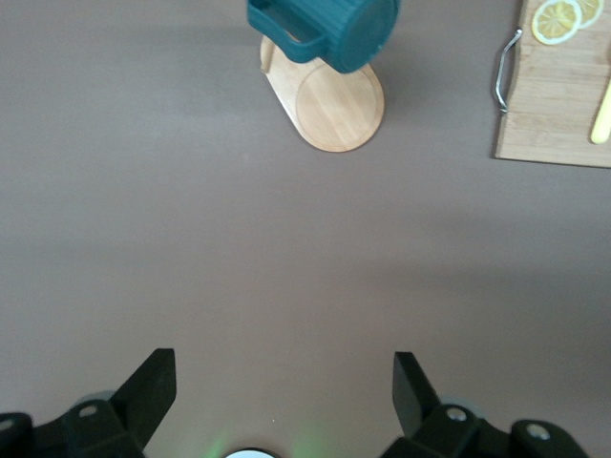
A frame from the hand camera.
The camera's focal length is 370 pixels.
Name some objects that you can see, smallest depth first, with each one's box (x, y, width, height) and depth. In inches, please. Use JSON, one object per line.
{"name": "blue mug", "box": [247, 0, 153, 73], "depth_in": 10.9}
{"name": "lemon slice", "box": [532, 0, 50, 45], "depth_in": 19.4}
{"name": "wooden cutting board", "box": [495, 0, 116, 167], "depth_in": 20.2}
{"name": "round wooden coaster", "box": [261, 37, 124, 116], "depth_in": 21.4}

